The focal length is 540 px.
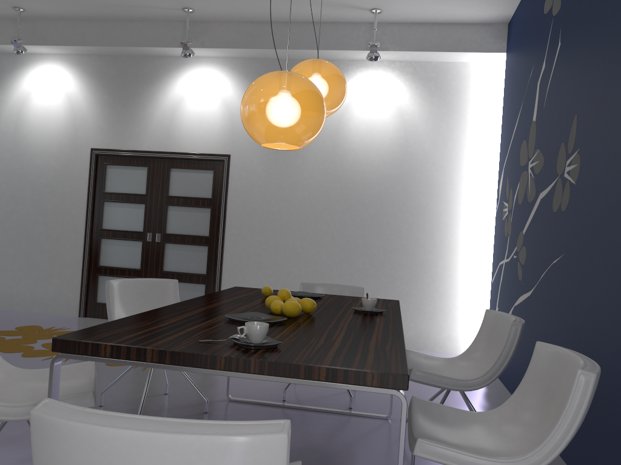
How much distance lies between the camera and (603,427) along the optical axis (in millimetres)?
2518

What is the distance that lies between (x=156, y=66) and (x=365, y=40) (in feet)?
8.29

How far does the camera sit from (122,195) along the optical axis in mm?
6494

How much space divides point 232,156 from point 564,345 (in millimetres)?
4239

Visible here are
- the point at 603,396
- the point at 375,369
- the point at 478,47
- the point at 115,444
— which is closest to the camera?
the point at 115,444

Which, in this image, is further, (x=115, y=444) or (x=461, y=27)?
(x=461, y=27)

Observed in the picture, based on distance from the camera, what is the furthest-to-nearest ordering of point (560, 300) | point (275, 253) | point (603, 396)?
point (275, 253), point (560, 300), point (603, 396)

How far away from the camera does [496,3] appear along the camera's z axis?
510 cm

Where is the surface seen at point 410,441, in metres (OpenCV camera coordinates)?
(0.36, 0.76, 1.95)

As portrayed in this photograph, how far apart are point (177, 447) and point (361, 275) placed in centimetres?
515

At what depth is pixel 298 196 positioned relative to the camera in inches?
242

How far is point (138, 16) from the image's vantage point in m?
6.03

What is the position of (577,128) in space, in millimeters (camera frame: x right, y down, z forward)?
(1577, -619, 3182)

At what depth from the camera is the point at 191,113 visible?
6363mm

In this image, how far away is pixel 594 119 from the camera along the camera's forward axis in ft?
9.53

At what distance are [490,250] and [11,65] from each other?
20.4 ft

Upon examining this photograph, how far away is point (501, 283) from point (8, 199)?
5.85 meters

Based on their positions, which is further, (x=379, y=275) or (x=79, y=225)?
(x=79, y=225)

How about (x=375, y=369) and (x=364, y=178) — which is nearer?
(x=375, y=369)

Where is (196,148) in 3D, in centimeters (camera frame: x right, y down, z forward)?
(-135, -99, 634)

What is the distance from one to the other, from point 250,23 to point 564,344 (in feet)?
15.2

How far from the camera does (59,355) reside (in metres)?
1.71

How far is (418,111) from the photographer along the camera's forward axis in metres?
5.97
